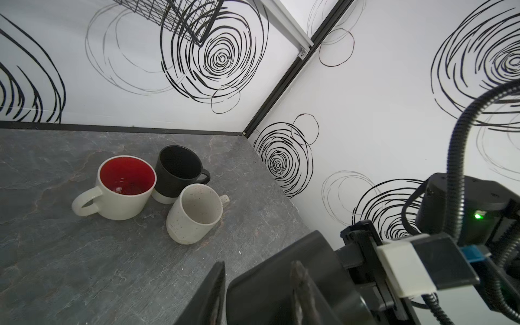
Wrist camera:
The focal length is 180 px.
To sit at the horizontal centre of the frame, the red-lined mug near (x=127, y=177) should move right.
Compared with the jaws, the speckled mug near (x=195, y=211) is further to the left in the image.
